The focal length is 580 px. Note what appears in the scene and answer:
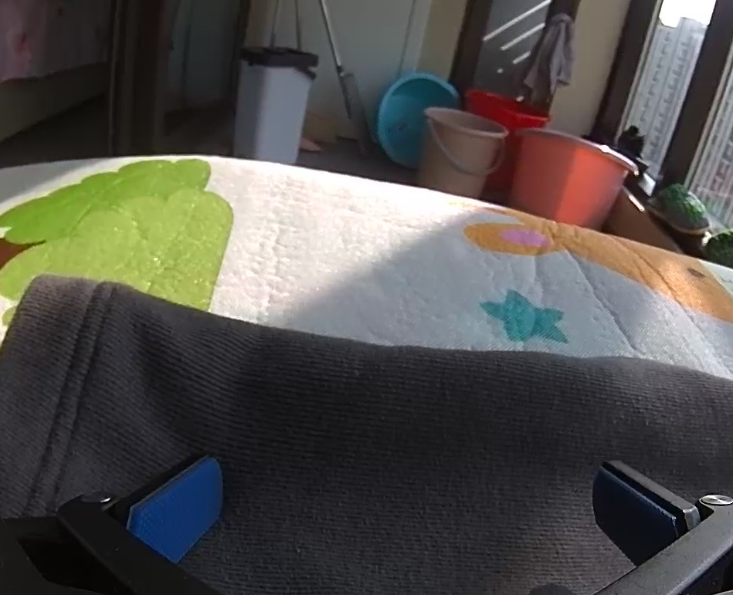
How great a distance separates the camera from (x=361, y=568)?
0.131m

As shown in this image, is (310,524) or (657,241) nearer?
(310,524)

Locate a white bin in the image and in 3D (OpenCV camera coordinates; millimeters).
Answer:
[274,105], at (-293, -605, 1741)

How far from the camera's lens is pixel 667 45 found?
181.3 centimetres

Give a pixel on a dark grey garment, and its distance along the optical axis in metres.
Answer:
(405, 425), 0.170 metres

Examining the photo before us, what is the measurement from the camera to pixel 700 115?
1.476m

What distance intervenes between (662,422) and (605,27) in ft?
7.552

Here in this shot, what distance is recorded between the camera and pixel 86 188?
327 mm

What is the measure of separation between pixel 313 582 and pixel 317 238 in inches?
8.34

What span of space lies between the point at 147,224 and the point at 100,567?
0.819 feet

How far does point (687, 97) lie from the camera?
150.0 centimetres

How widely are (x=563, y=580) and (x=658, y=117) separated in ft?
6.744

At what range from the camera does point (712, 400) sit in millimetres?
188

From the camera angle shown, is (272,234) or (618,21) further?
(618,21)

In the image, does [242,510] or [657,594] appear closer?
[657,594]

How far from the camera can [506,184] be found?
191.2cm

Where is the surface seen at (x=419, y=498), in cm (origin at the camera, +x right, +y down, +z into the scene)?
(1.4, 5.7, 15.6)

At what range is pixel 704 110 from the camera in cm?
145.8

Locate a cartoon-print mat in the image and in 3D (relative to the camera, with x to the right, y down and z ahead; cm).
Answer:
[328, 232], at (-2.1, -3.6, 31.9)

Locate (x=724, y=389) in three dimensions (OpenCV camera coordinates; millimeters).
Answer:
(140, 35, 194)
